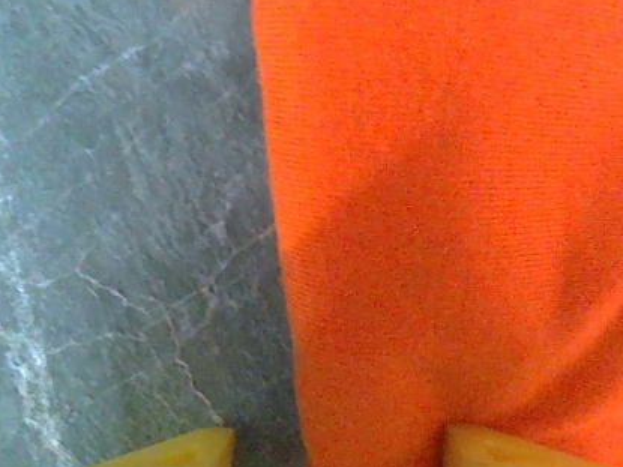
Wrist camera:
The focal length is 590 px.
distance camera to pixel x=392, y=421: 8.7 centimeters.
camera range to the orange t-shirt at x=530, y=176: 8.2 centimeters.
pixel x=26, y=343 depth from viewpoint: 8.9 centimeters.
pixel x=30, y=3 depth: 8.0 centimeters.
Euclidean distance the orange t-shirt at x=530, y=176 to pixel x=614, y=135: 1.4 centimeters.
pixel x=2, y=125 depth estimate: 8.3 centimeters.
